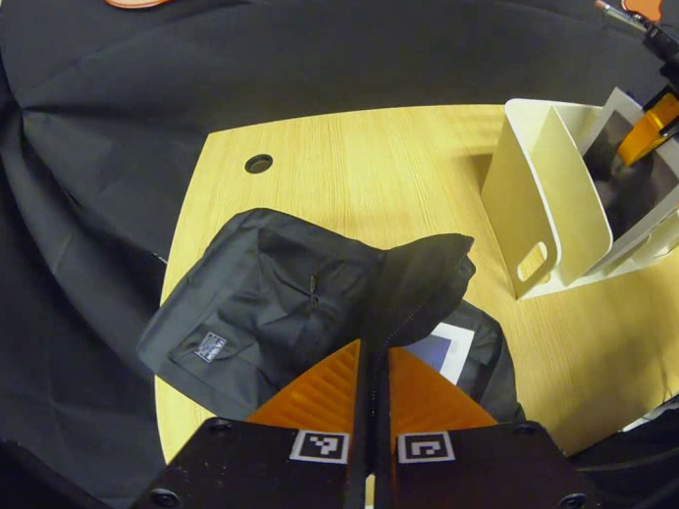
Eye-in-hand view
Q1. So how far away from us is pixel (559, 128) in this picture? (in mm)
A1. It's 320 mm away.

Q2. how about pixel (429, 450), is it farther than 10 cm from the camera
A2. No

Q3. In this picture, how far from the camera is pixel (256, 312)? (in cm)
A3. Looks like 35.6 cm.

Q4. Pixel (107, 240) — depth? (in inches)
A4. Around 25.0 in.

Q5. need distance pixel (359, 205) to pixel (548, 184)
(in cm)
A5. My estimate is 30.5 cm.

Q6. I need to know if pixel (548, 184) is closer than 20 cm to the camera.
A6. No

